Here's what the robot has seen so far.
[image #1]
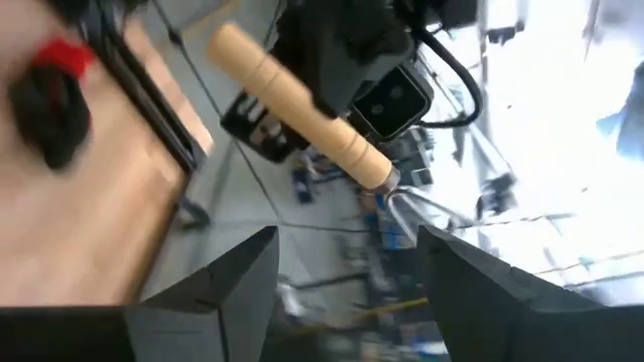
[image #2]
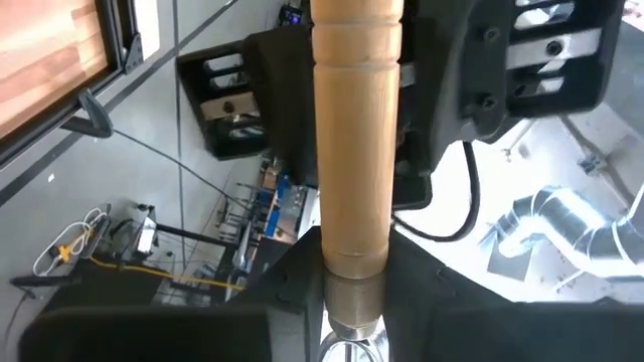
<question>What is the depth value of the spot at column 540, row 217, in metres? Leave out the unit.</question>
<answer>2.0</answer>
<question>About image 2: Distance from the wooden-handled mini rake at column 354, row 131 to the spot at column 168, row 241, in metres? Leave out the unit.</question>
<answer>4.0</answer>
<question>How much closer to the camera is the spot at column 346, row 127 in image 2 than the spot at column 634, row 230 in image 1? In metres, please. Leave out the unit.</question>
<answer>3.1</answer>
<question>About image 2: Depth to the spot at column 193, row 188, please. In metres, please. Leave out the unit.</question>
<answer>4.2</answer>
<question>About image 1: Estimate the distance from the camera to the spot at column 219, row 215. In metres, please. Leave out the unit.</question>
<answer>2.5</answer>
